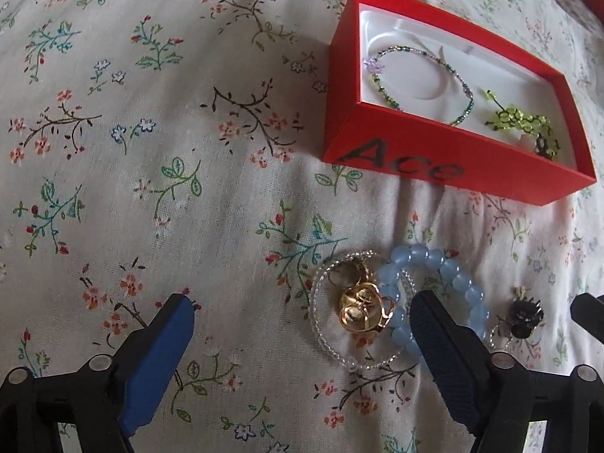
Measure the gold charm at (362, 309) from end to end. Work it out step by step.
Physical size: about 2.5 cm
Edge pixels: (344, 328), (380, 293)
Size in the image = sqrt((380 - 344)^2 + (328 - 293)^2) = 50 px
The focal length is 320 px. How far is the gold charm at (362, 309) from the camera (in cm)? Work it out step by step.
Distance = focal length * physical size / size in the image = 320 * 2.5 / 50 = 16.0 cm
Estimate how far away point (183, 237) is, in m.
0.140
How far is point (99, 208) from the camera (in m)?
0.130
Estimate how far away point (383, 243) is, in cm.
16.6
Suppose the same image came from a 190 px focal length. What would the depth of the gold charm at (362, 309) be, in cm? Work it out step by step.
Distance = focal length * physical size / size in the image = 190 * 2.5 / 50 = 9.5 cm
